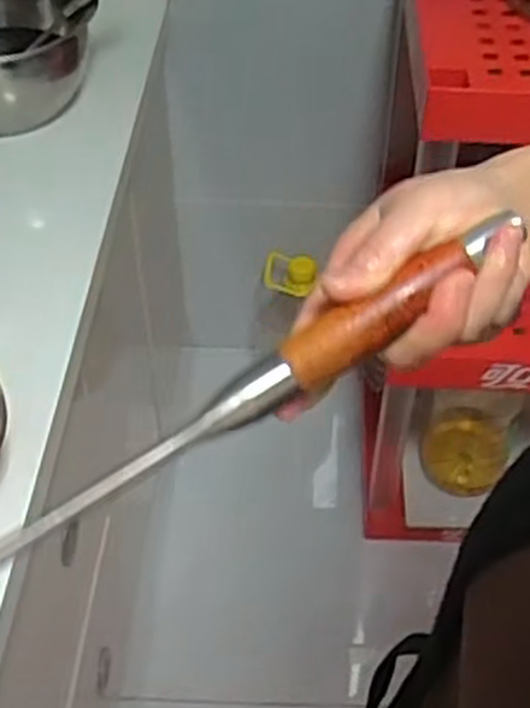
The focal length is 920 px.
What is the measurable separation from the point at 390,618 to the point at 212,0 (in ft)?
3.574

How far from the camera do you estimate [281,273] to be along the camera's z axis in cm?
170.7

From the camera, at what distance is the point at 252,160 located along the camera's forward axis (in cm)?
166.8

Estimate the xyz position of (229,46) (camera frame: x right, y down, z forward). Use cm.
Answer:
(-5.5, -49.2, 146.8)

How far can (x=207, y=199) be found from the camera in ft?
5.597

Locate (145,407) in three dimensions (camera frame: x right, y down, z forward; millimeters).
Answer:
(-254, 114, 1984)

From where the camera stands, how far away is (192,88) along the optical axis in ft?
4.992

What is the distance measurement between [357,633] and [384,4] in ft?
3.538

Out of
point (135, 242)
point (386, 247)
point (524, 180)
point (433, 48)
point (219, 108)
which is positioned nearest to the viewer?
point (386, 247)

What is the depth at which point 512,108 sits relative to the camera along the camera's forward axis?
3.355 ft

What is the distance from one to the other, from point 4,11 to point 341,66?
615mm

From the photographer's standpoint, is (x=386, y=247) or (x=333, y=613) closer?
(x=386, y=247)

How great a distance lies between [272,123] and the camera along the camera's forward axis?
1628 millimetres

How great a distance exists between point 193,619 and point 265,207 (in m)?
0.761

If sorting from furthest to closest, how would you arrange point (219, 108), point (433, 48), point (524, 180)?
1. point (219, 108)
2. point (433, 48)
3. point (524, 180)

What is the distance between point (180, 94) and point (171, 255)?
14.27 inches

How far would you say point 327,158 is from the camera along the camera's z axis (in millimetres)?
1730

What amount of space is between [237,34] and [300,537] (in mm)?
830

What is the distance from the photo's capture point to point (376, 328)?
1.244ft

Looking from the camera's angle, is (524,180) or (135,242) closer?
(524,180)

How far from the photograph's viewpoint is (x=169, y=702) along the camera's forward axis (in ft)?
4.758

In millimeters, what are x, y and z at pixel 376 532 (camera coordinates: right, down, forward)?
(200, 319, 1633)
